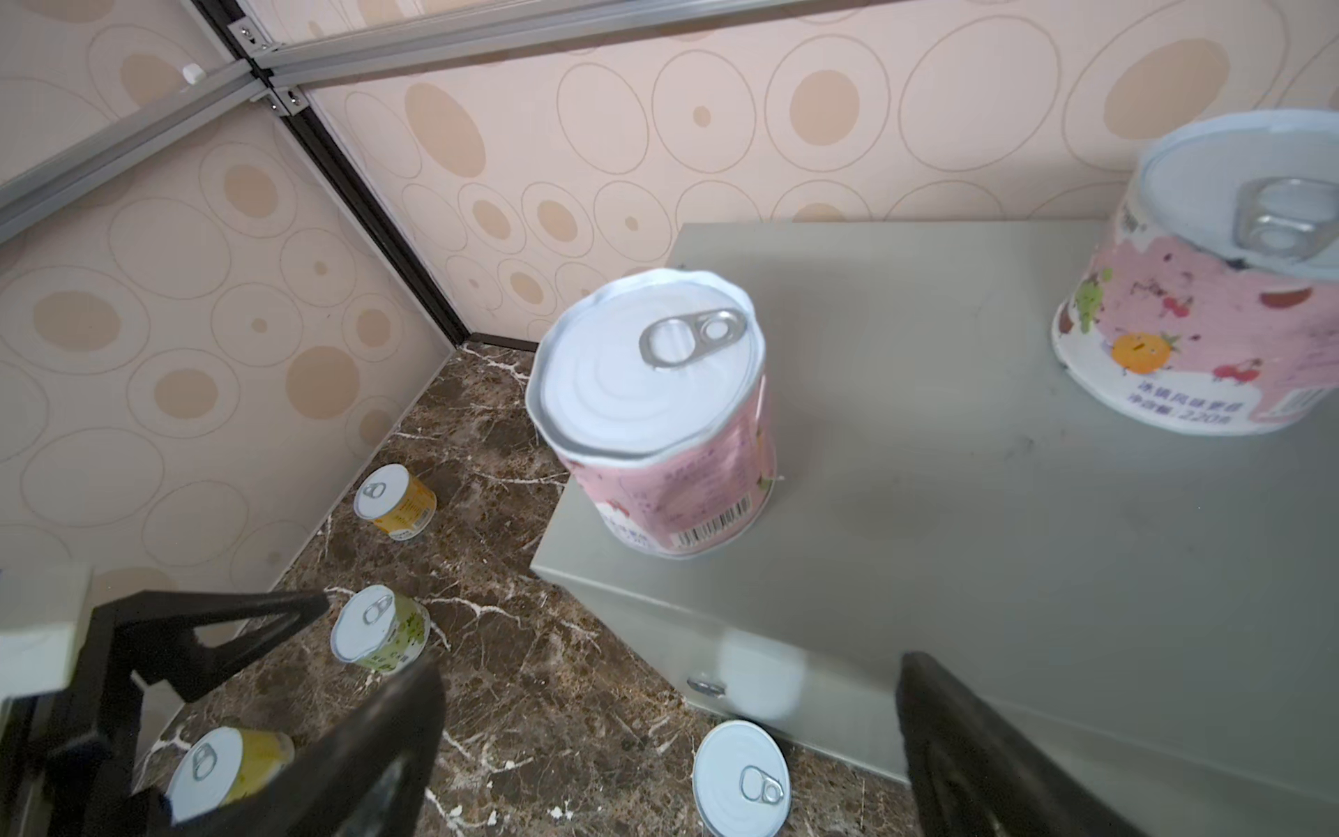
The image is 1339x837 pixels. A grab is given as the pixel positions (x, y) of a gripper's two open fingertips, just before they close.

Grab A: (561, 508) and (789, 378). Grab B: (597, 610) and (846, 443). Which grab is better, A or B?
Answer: A

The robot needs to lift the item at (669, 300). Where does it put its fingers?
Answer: [[544, 465], [783, 371]]

